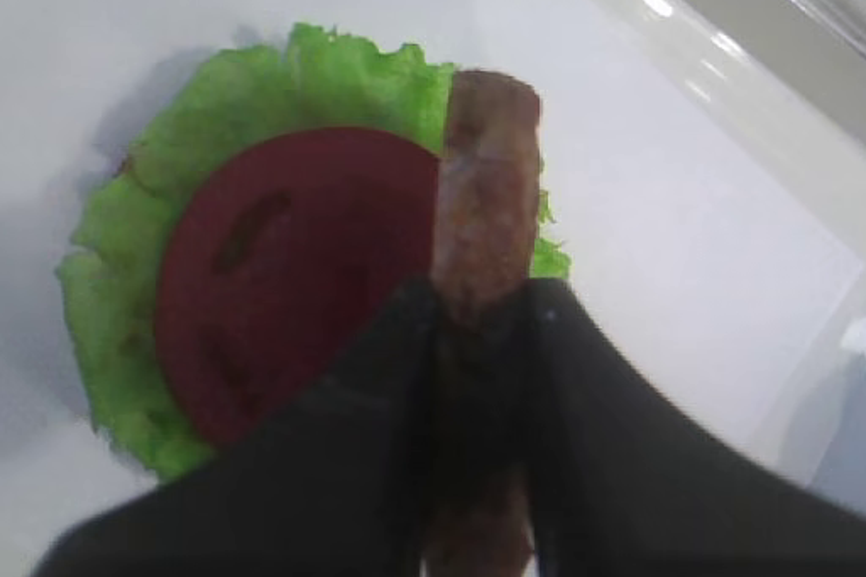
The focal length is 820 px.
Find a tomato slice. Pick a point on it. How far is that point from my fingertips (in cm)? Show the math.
Where the fingertips would meet: pixel (481, 341), depth ~ 12.2 cm
Tomato slice: pixel (298, 239), depth ~ 17.8 cm
Ahead = object depth - fingertip depth = 17.8 - 12.2 = 5.6 cm
Right of the fingertips ~ -4.0 cm
Down from the fingertips ~ -1.1 cm
Straight-line distance = sqrt(ahead**2 + right**2 + down**2) = sqrt(5.6**2 + (-4.0)**2 + (-1.1)**2) = 7.0 cm
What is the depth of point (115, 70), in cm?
20.0
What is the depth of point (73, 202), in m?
0.20
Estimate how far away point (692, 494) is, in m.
0.06
